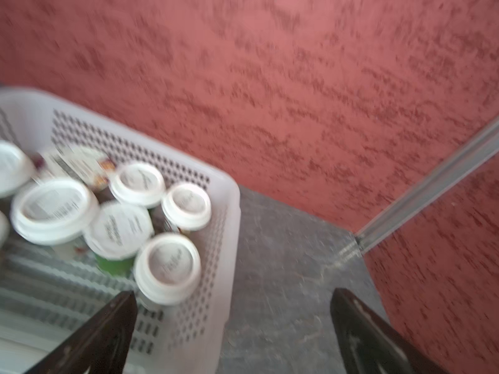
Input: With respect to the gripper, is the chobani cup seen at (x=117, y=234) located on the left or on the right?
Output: left
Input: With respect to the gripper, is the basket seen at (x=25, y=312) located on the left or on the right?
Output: left
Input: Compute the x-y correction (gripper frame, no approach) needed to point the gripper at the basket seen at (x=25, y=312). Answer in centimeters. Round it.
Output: left: 22 cm, then down: 13 cm
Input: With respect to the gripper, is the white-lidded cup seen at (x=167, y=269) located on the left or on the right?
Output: left
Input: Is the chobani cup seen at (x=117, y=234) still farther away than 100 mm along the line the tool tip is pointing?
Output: yes
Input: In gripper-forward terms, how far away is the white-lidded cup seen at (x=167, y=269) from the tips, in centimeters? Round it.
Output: 11 cm
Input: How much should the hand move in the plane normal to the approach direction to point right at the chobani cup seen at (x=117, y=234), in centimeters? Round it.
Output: left: 14 cm, then down: 7 cm
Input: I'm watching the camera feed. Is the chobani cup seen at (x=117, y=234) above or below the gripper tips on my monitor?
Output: above
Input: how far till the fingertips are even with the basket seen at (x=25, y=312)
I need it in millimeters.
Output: 78 mm
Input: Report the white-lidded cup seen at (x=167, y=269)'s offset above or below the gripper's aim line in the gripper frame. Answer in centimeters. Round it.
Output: down: 10 cm
